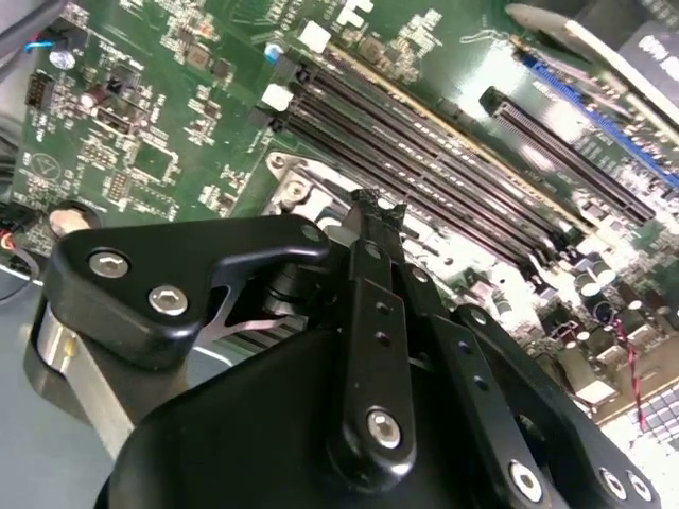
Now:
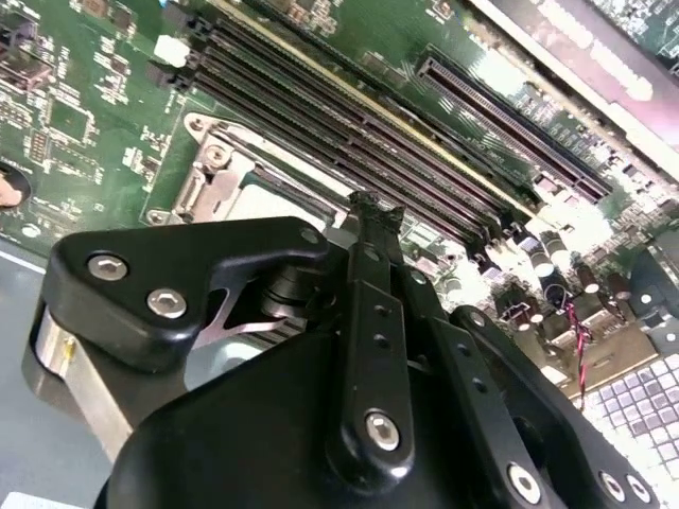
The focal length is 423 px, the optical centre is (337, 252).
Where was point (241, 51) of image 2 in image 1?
[330, 96]
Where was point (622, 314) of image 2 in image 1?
[661, 328]
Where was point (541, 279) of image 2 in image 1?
[586, 298]
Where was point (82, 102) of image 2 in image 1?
[168, 144]
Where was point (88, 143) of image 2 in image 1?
[168, 182]
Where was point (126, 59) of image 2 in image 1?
[219, 105]
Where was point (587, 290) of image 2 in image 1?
[630, 306]
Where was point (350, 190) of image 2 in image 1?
[416, 220]
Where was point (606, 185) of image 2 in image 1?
[650, 209]
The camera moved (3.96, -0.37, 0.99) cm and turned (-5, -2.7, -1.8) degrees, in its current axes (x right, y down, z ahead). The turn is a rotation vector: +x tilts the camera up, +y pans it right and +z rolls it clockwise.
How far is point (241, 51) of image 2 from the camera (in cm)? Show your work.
Same point in image 1: (330, 96)
Lens distortion: small
With the camera's turn undone = (330, 96) rotated by (5, 2.7, 1.8) degrees = (356, 53)
Disparity in x = 356 - 241 = 115 px
Pixels from centre = 356 - 337 = 19 px
Depth = (focal length * move right - pixels from centre * move ahead) / disparity = (423 * 3.96 - 19 * 0.99) / 115 = (1675.08 - 18.81) / 115 = 1656.27 / 115 = 14.4 cm
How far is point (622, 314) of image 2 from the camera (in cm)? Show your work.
Same point in image 1: (661, 328)
Lens distortion: small
With the camera's turn undone = (661, 328) rotated by (5, 2.7, 1.8) degrees = (687, 303)
Disparity in x = 687 - 622 = 65 px
Pixels from centre = 687 - 337 = 350 px
Depth = (focal length * move right - pixels from centre * move ahead) / disparity = (423 * 3.96 - 350 * 0.99) / 65 = (1675.08 - 346.5) / 65 = 1328.58 / 65 = 20.4 cm
